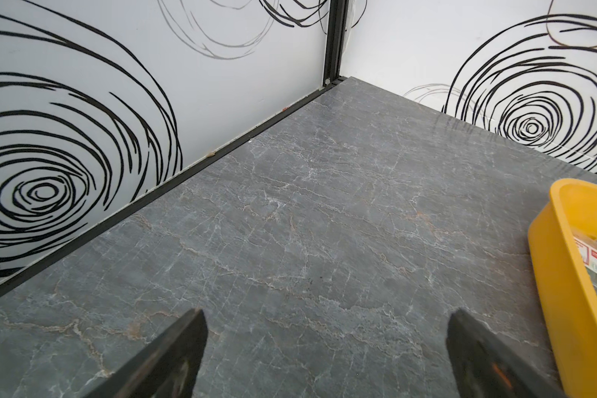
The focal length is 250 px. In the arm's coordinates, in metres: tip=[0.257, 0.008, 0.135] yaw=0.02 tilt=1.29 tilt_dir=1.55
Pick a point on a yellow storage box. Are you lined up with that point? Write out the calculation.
Yellow storage box: at (591, 205)
Where the gripper would land if lowered vertically: (300, 388)
Error right in the image ≈ 0.320 m
Error up in the image ≈ 0.155 m
Image right, in the arm's axes = (cos(yaw), sin(yaw)) = (cos(0.02), sin(0.02)) = (1.000, 0.020)
Image up, in the arm's axes = (-sin(yaw), cos(yaw)) = (-0.020, 1.000)
Move = error right * image right + error up * image up = 0.320 * (1.000, 0.020) + 0.155 * (-0.020, 1.000) = (0.317, 0.161) m
Target = tip + move = (0.257, 0.008) + (0.317, 0.161) = (0.574, 0.169) m
Length of the move = sqrt(0.317^2 + 0.161^2) = 0.356 m
Lined up (within 0.02 m)? 0.356 >= 0.02, so no
